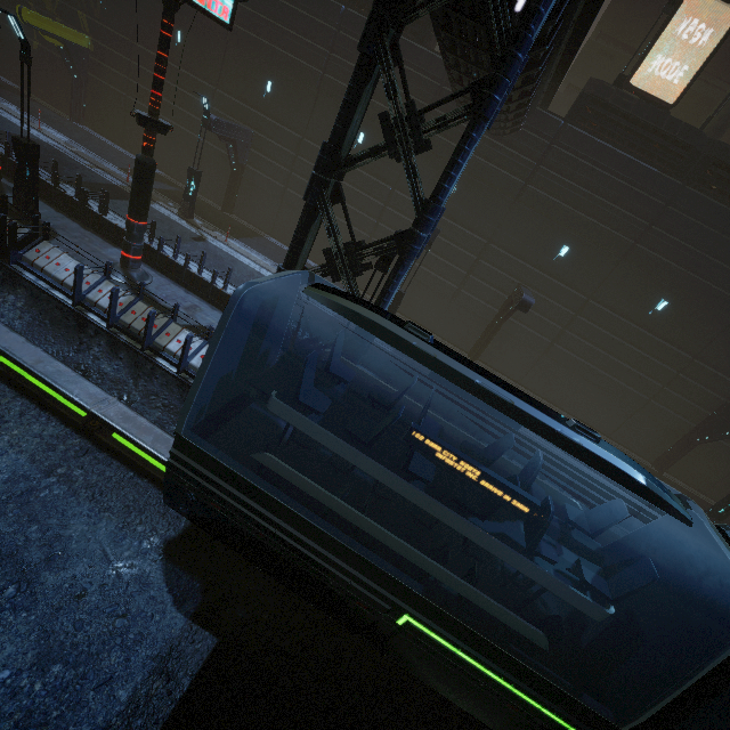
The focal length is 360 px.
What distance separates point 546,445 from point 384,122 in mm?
14995

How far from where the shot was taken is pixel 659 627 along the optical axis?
5434mm

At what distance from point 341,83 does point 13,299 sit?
17.8 m

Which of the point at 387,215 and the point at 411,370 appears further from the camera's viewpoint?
the point at 387,215

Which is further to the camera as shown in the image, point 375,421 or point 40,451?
point 40,451

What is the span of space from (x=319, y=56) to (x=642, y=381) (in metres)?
24.2

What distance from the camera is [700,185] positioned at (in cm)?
1652

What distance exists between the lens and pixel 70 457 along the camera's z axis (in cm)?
799

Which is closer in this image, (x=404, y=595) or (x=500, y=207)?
(x=404, y=595)

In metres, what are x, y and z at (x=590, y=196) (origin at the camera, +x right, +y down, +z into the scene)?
(10.81, -8.07, 17.52)

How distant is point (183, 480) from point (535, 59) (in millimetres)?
13104

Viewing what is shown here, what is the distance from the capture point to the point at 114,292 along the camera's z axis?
9570 mm

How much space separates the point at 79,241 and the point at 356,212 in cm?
1337

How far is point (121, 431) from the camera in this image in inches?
324

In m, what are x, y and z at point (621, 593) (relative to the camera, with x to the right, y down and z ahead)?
(3.57, 3.19, 5.09)

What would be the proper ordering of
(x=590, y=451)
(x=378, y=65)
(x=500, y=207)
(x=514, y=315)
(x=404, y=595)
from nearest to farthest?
(x=590, y=451), (x=404, y=595), (x=378, y=65), (x=500, y=207), (x=514, y=315)

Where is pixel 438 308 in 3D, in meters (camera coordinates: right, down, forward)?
(4.40, -3.38, 21.83)

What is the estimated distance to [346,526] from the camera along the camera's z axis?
22.3ft

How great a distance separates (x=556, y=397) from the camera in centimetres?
2159

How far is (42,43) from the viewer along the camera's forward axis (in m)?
23.3

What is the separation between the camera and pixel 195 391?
5559 millimetres

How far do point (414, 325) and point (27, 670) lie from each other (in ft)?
24.9

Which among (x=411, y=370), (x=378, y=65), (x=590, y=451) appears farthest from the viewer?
(x=411, y=370)
